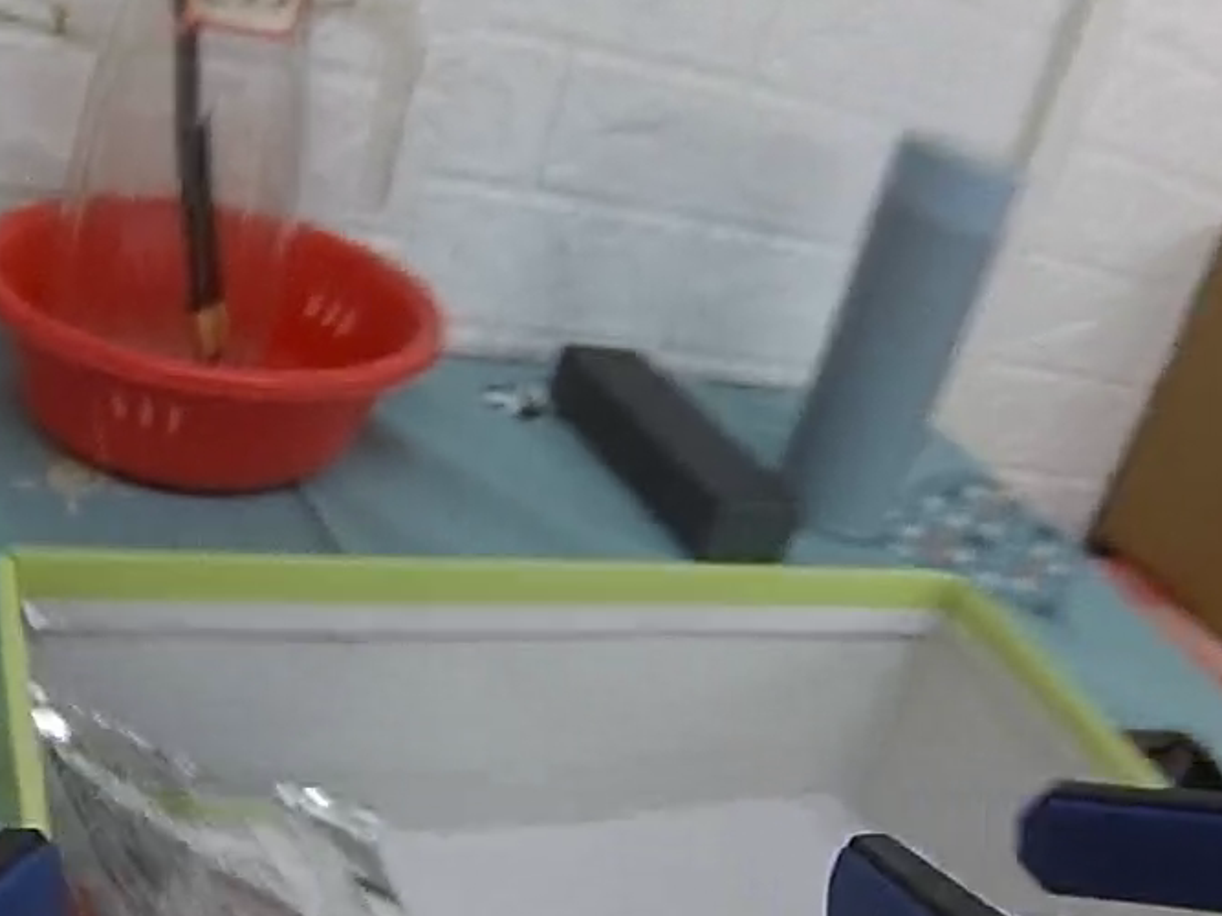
Query: Relative to the green box at (x=455, y=649), tell me if the grey cylinder is right or left in the image.
Result: Right
Query: In the image, does the green box at (x=455, y=649) appear up or down from the grey cylinder?
Result: Down
Query: Is the grey cylinder wider than 30 mm in width? Write 1 for yes and 0 for no.
Result: 1
Query: To reach where the grey cylinder sits, must the green box at (x=455, y=649) move closer to the camera or farther from the camera?
Result: Farther
